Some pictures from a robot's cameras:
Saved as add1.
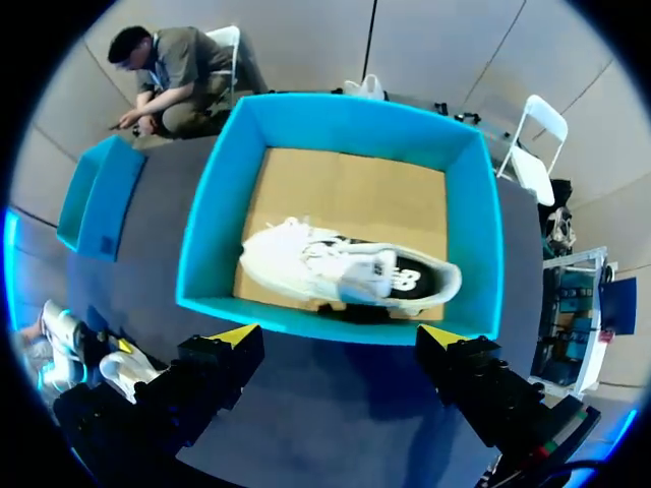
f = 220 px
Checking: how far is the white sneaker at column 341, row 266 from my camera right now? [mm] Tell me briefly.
I'd estimate 237 mm.
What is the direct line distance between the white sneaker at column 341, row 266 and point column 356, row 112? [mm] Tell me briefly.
Around 221 mm, point to point.
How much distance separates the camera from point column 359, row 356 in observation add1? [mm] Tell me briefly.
Roughly 313 mm.
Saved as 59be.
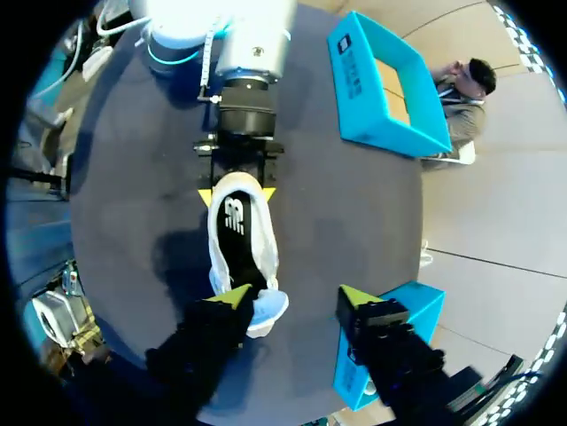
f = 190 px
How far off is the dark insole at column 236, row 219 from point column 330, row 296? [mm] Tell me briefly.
That's roughly 274 mm.
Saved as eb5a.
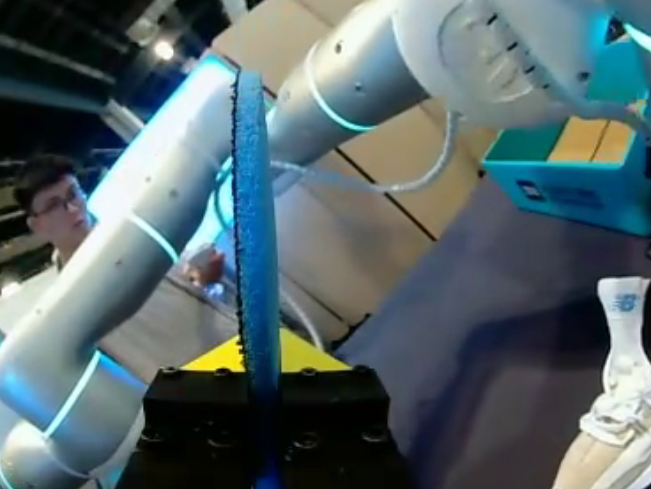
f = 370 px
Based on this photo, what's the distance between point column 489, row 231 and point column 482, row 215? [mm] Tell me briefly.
They're about 77 mm apart.
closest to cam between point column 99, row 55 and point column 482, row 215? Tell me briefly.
The nearer one is point column 482, row 215.
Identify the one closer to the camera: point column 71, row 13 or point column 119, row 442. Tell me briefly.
Point column 119, row 442 is the nearer one.
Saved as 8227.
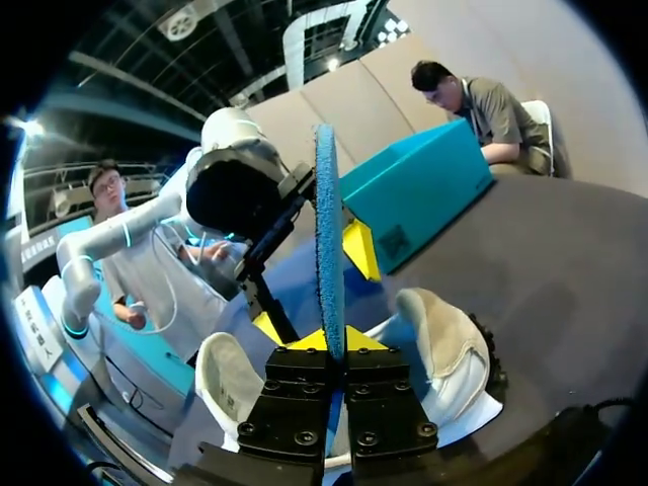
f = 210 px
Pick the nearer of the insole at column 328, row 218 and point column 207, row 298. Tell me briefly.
The insole at column 328, row 218 sits closer.
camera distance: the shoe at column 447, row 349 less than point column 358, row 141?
Yes
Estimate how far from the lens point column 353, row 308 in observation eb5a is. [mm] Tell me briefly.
The depth is 2343 mm.
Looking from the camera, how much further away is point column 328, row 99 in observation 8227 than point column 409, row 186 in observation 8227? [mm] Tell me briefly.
Point column 328, row 99 in observation 8227 is farther by 1517 mm.
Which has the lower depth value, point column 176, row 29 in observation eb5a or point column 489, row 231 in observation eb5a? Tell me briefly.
Point column 489, row 231 in observation eb5a, it seems.
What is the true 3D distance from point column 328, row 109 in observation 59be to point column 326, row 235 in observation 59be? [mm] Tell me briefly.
Close to 284 mm.
